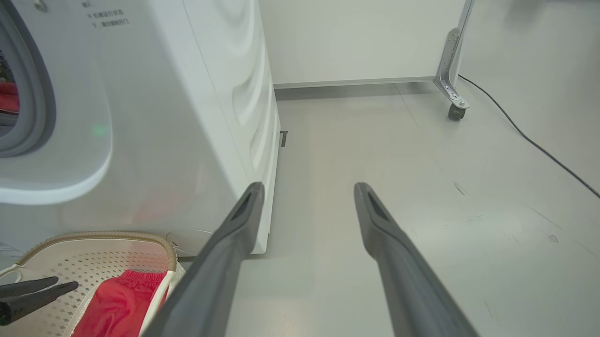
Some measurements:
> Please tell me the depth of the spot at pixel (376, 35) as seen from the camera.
about 73.1 centimetres
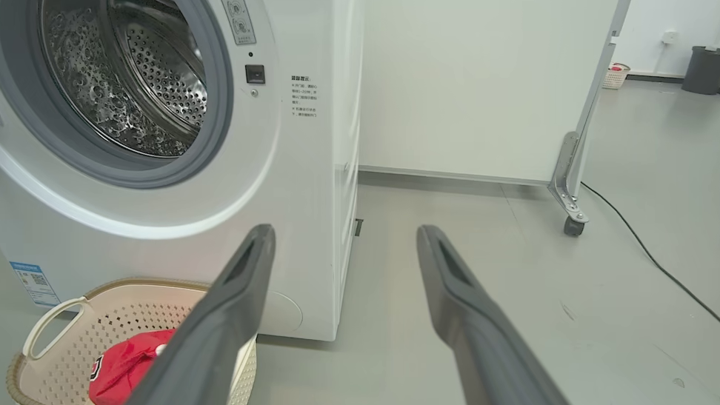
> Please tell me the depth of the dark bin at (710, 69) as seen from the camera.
about 300.2 centimetres
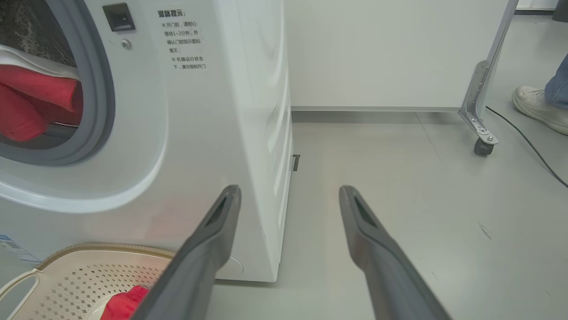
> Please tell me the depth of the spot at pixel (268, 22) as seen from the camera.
about 40.9 centimetres
